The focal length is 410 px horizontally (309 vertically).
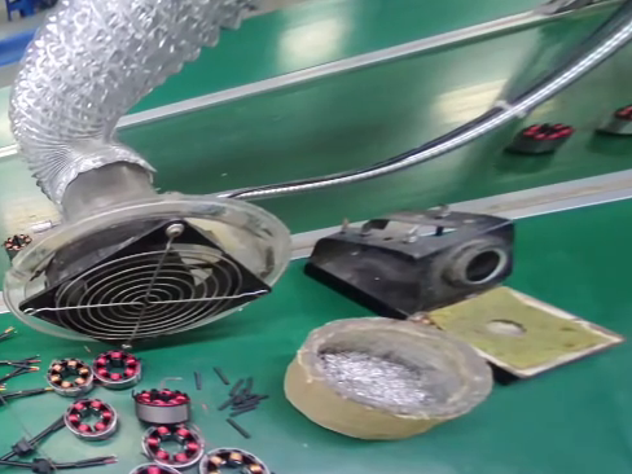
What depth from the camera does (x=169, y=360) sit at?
317 millimetres

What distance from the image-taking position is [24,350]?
0.292 metres

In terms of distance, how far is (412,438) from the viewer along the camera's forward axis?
30.9 centimetres

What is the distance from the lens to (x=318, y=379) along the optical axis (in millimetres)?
274

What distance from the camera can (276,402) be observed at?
1.018 ft

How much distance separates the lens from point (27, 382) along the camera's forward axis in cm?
26.5

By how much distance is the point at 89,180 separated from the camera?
32.7 centimetres

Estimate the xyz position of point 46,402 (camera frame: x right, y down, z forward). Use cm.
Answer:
(-15.9, 15.2, 25.5)

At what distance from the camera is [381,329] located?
325mm

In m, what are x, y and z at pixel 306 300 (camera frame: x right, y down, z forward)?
(0.004, 0.064, 0.407)

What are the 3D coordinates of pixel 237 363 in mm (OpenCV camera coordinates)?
(-35, 117, 334)

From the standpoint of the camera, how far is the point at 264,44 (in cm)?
651.9
